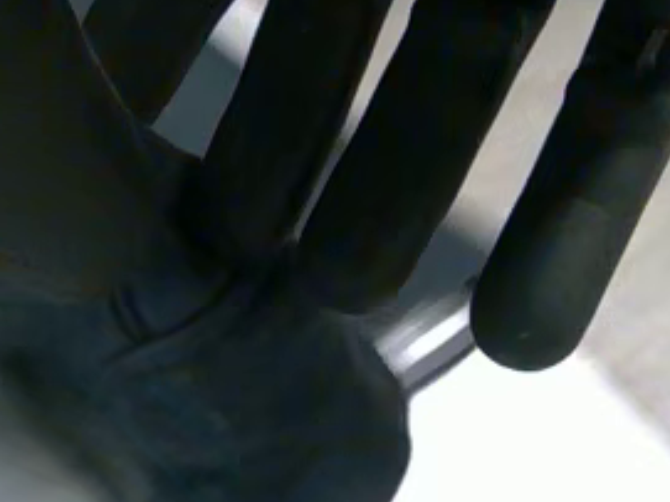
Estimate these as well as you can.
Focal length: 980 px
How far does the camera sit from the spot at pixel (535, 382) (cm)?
50.8cm.
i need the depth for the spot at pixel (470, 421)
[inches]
15.8in.
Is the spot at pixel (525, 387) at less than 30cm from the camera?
No.
